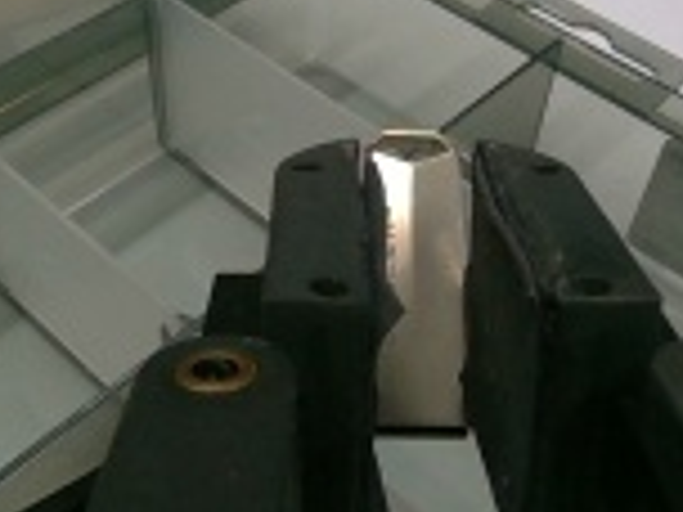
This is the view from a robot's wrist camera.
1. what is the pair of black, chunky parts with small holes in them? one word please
gripper
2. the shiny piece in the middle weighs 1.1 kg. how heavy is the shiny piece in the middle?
it weighs 1.1 kg.
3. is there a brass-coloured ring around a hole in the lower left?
yes, there's a brass-coloured ring around a hole there.
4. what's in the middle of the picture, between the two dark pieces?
a shiny metallic bar-shaped object
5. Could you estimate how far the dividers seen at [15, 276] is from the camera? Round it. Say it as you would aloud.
Eighteen centimetres
